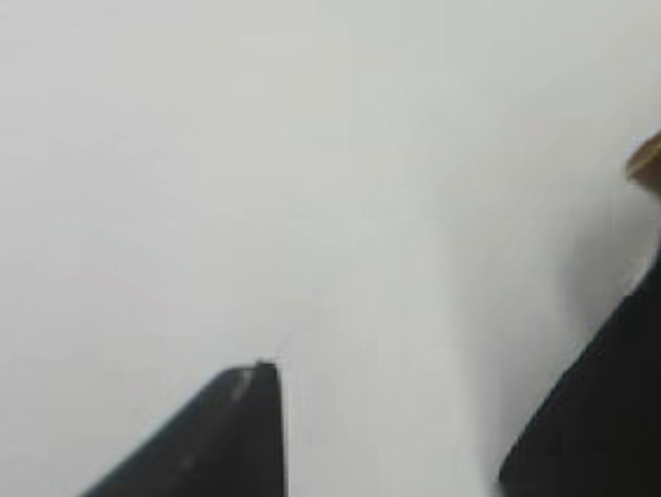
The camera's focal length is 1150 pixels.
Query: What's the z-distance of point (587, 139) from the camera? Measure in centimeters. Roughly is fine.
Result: Its depth is about 45cm.
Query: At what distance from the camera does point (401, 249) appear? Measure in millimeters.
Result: Depth: 410mm.
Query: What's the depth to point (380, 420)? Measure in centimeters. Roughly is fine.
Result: It's roughly 37cm from the lens.
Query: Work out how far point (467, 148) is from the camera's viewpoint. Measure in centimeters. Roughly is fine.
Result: Its depth is about 44cm.
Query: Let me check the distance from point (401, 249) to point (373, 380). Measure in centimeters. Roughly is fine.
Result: Straight line: 6cm.
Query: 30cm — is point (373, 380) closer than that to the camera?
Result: No.
